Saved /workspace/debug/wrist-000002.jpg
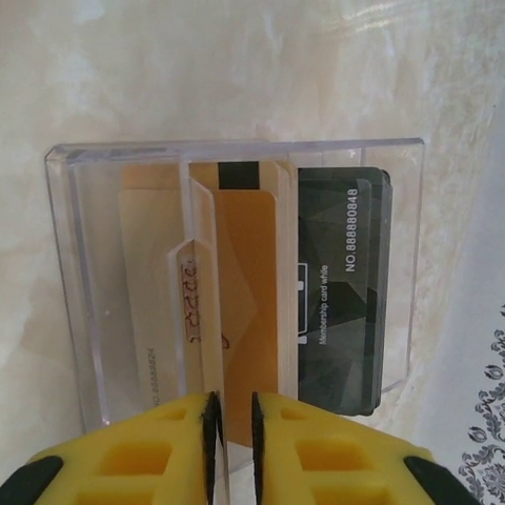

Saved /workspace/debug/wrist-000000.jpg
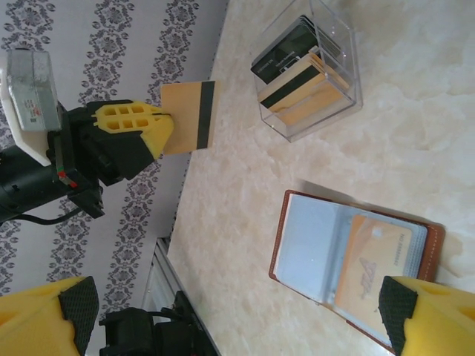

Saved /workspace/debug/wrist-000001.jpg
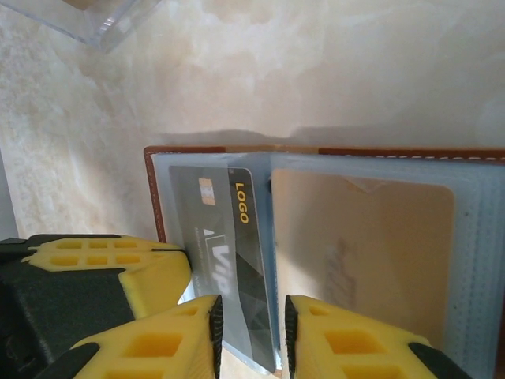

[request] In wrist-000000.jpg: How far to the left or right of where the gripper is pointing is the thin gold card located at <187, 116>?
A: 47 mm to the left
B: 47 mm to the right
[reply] A
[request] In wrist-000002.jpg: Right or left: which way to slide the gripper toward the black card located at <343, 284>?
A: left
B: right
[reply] B
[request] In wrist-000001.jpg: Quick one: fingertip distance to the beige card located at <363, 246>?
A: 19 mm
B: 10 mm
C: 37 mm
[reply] C
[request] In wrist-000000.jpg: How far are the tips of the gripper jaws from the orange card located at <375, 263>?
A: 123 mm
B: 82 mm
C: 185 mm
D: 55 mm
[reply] C
